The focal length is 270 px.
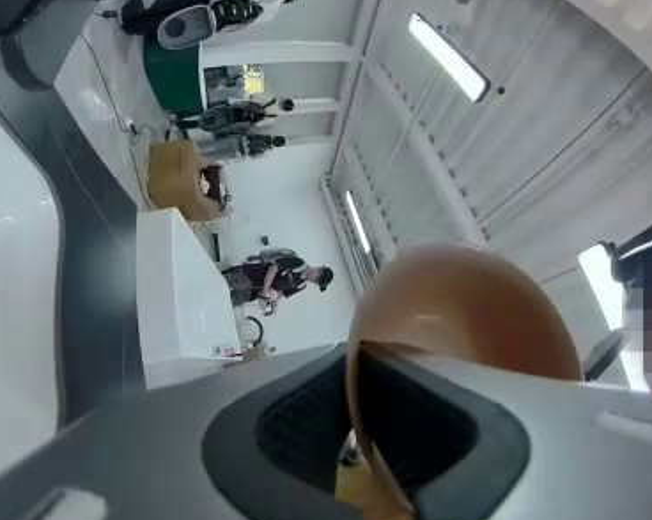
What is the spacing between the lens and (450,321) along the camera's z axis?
0.468 feet

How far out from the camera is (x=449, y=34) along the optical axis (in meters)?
1.726

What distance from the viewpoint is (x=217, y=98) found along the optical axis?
3112 millimetres

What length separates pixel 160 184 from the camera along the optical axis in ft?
7.401

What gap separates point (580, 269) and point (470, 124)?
150.0 cm

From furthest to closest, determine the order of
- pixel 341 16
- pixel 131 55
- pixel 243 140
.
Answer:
pixel 243 140 > pixel 341 16 > pixel 131 55

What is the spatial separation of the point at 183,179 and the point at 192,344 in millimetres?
1761

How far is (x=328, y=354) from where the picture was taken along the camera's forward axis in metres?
0.101

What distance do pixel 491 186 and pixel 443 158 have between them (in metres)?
0.687

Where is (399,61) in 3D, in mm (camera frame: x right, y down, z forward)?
(858, -2400, 2602)

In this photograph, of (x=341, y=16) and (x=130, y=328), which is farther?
(x=341, y=16)

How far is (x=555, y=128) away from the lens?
1.243 metres

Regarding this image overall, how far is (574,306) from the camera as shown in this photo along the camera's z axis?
57.04 inches

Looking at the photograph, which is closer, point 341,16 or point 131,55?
point 131,55

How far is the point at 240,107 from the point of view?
311.6cm

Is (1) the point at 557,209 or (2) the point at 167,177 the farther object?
(2) the point at 167,177

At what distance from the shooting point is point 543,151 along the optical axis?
1391 mm

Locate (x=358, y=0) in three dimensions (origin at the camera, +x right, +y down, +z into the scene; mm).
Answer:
(341, -3295, 2445)

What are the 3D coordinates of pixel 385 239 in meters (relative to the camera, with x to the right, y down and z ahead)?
(0.906, -0.302, 4.029)

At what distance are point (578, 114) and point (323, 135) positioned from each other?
3.981 metres

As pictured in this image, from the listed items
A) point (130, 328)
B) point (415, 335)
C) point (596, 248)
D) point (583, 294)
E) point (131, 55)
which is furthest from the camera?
point (131, 55)

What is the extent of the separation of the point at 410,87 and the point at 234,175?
3.255m

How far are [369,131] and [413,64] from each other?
1417 millimetres
